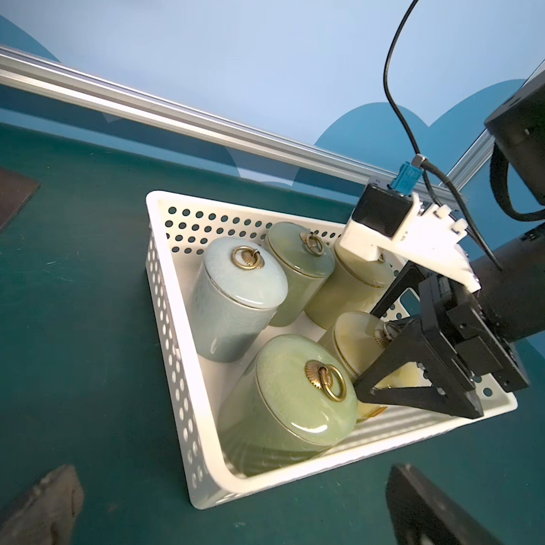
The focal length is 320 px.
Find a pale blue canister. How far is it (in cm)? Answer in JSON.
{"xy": [239, 296], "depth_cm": 24.7}
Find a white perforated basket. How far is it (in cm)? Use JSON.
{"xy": [173, 326], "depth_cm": 21.1}
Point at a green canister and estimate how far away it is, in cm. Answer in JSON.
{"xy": [298, 406], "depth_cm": 19.8}
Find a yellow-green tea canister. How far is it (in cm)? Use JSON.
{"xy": [353, 335], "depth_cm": 25.7}
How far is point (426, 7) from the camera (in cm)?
49.1
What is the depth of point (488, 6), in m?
0.519
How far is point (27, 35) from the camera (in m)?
0.374
